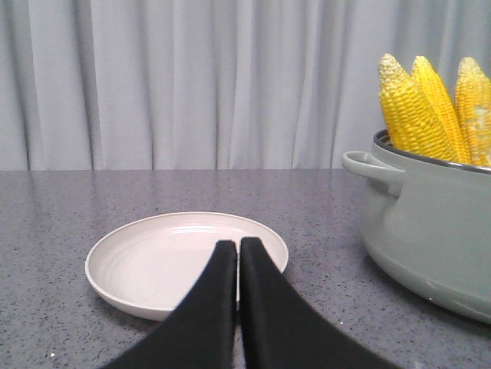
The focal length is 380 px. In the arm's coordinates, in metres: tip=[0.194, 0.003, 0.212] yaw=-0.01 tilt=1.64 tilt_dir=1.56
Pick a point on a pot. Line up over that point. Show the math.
Pot: pixel (425, 228)
Where the gripper would land: below the picture
Error right in the picture ≈ 0.157 m
Error up in the picture ≈ 0.173 m
Picture right, in the arm's axes = (cos(yaw), sin(yaw)) = (cos(-0.01), sin(-0.01)) = (1.000, -0.010)
Picture up, in the arm's axes = (-sin(yaw), cos(yaw)) = (0.010, 1.000)
Move = error right × picture right + error up × picture up = 0.157 × (1.000, -0.010) + 0.173 × (0.010, 1.000) = (0.159, 0.171) m
New position = tip + move = (0.194, 0.003) + (0.159, 0.171) = (0.353, 0.174) m
Length of the move = √(0.159² + 0.171²) = 0.233 m
Lined up already (within 0.02 m)? 0.233 ≥ 0.02, so no
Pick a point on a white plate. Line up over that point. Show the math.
White plate: pixel (142, 267)
Where the gripper would land: below the picture
Error right in the picture ≈ -0.088 m
Error up in the picture ≈ 0.233 m
Picture right, in the arm's axes = (cos(yaw), sin(yaw)) = (cos(-0.01), sin(-0.01)) = (1.000, -0.010)
Picture up, in the arm's axes = (-sin(yaw), cos(yaw)) = (0.010, 1.000)
Move = error right × picture right + error up × picture up = -0.088 × (1.000, -0.010) + 0.233 × (0.010, 1.000) = (-0.086, 0.234) m
New position = tip + move = (0.194, 0.003) + (-0.086, 0.234) = (0.108, 0.237) m
Length of the move = √((-0.086)² + 0.234²) = 0.249 m
Lined up already (within 0.02 m)? 0.249 ≥ 0.02, so no
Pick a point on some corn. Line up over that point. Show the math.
Corn: pixel (415, 127)
Where the gripper would land: below the picture
Error right in the picture ≈ 0.166 m
Error up in the picture ≈ 0.232 m
Picture right, in the arm's axes = (cos(yaw), sin(yaw)) = (cos(-0.01), sin(-0.01)) = (1.000, -0.010)
Picture up, in the arm's axes = (-sin(yaw), cos(yaw)) = (0.010, 1.000)
Move = error right × picture right + error up × picture up = 0.166 × (1.000, -0.010) + 0.232 × (0.010, 1.000) = (0.168, 0.230) m
New position = tip + move = (0.194, 0.003) + (0.168, 0.230) = (0.362, 0.233) m
Length of the move = √(0.168² + 0.230²) = 0.285 m
Lined up already (within 0.02 m)? 0.285 ≥ 0.02, so no
